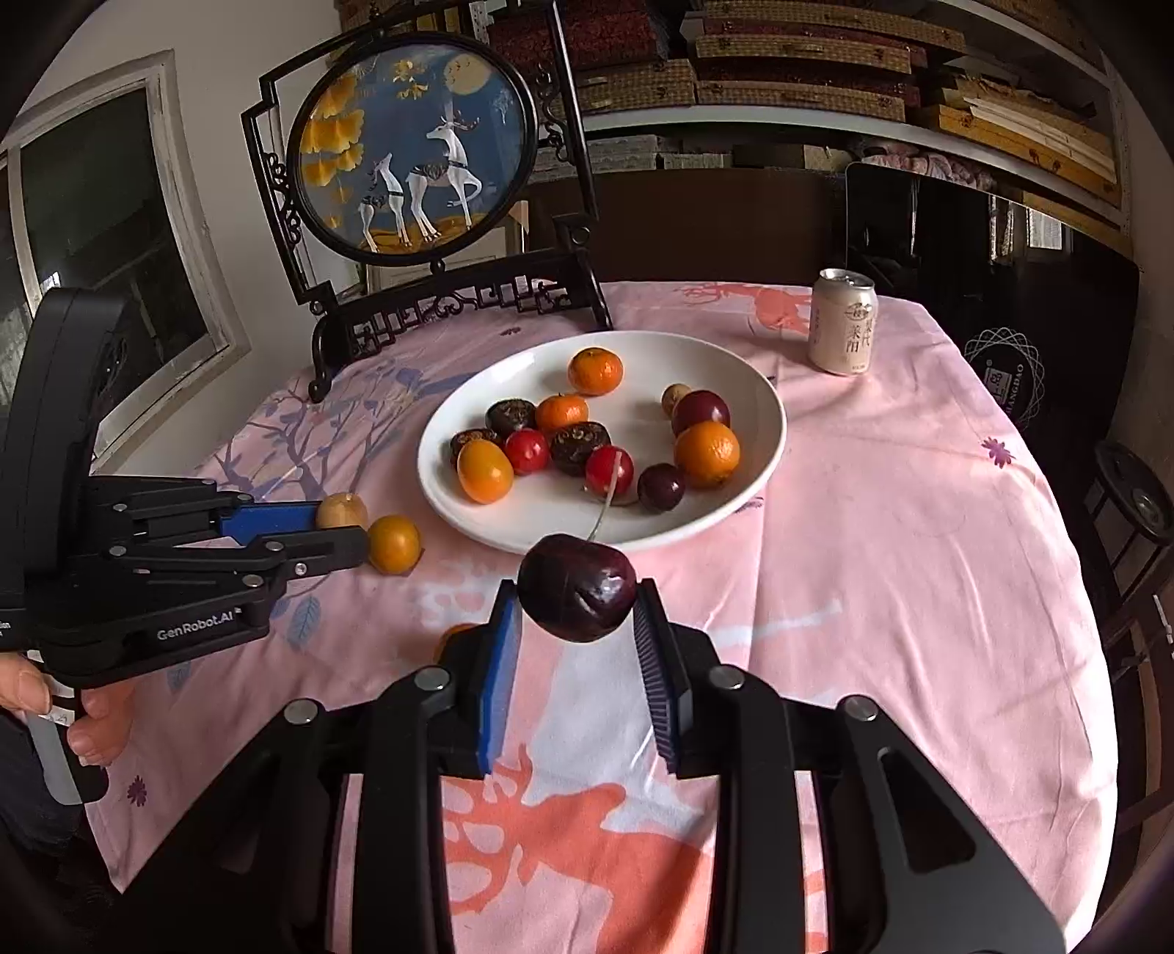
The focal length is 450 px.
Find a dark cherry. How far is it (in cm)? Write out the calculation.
Position in the image: (577, 588)
Edges: (562, 639), (588, 542)
Apparent size = √((588 − 562)² + (639 − 542)²) = 100 px
True size ≈ 2.6 cm
Distance = focal length × true size ÷ apparent size = 450 × 2.6 ÷ 100 = 11.7 cm
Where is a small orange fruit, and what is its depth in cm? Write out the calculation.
Position in the image: (706, 452)
Edges: (688, 428), (728, 476)
Apparent size = √((728 − 688)² + (476 − 428)²) = 62 px
True size ≈ 3.6 cm
Distance = focal length × true size ÷ apparent size = 450 × 3.6 ÷ 62 = 26.1 cm
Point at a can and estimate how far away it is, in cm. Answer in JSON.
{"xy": [837, 343], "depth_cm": 34.4}
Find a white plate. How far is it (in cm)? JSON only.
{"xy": [548, 501], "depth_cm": 28.6}
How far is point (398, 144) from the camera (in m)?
0.381
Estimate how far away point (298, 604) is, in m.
0.255
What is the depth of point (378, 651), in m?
0.223
